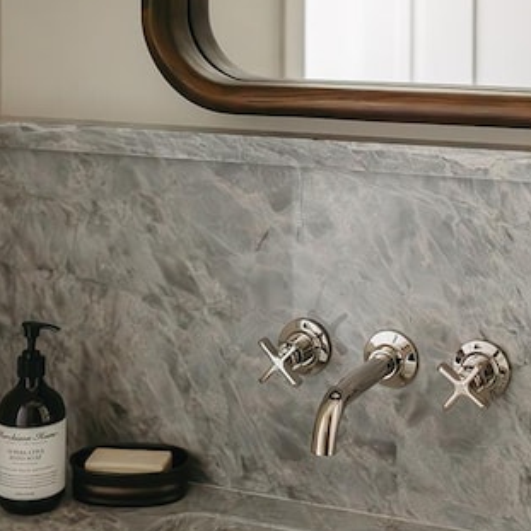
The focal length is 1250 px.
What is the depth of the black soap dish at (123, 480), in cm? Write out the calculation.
Endpoints: (72, 478), (190, 474)
True size ≈ 12.7 cm
Size in pixels = √((190 − 72)² + (478 − 474)²) = 118 px
Distance from the camera = focal length × true size / size in pixels = 1250 × 12.7 / 118 = 134.5 cm
